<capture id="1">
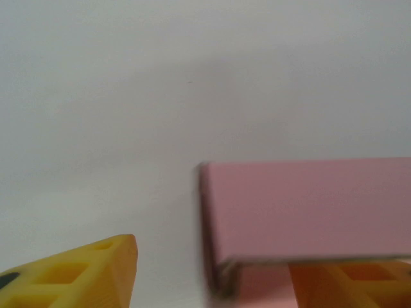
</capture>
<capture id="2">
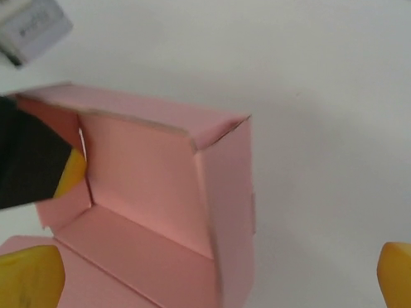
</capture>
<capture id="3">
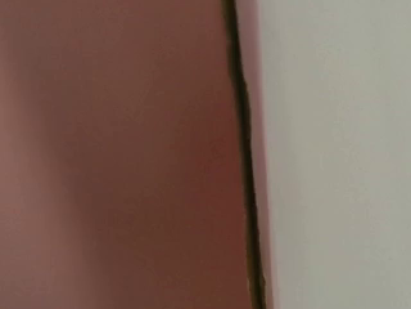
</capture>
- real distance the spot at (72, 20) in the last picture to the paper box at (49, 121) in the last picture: 1.3 inches.
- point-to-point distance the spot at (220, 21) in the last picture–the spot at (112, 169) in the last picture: 2.9 inches.
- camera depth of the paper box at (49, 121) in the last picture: 6.6 inches.
